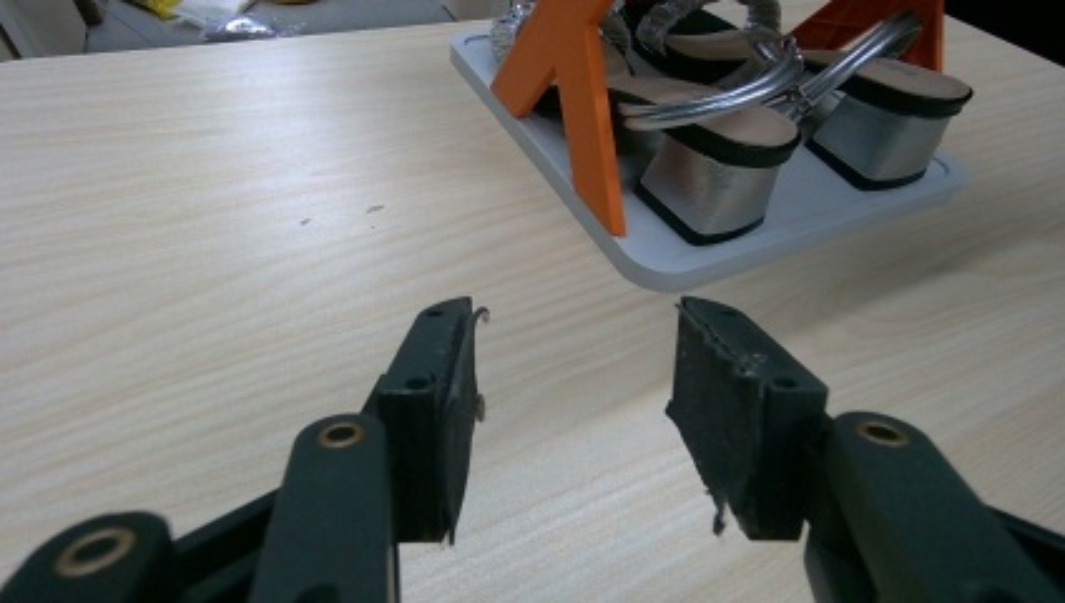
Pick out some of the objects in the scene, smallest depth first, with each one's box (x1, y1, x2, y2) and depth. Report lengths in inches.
silver heeled sandal: [490, 5, 804, 246]; 9.4 in
silver heeled sandal: [635, 0, 972, 191]; 11.1 in
silver heeled sandal: [623, 0, 781, 88]; 14.0 in

